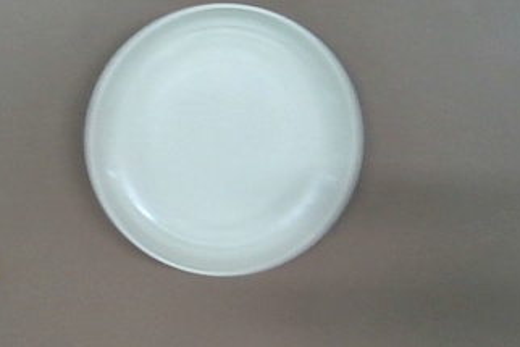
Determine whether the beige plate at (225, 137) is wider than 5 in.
yes
